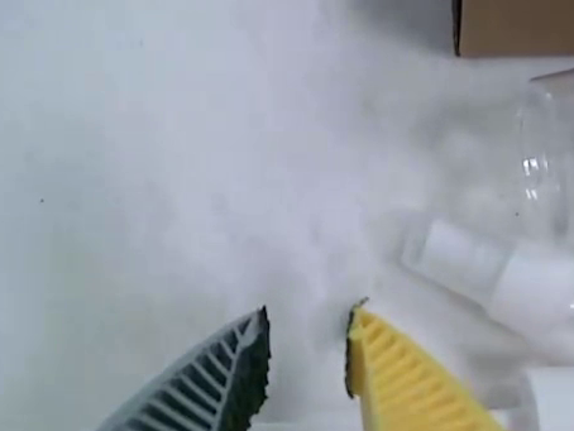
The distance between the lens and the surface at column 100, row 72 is 22 cm.
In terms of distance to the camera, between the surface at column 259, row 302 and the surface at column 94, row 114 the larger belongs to the surface at column 94, row 114.
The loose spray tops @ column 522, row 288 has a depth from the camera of 15 cm.
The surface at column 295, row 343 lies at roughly 16 cm from the camera.
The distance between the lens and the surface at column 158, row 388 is 10 cm.
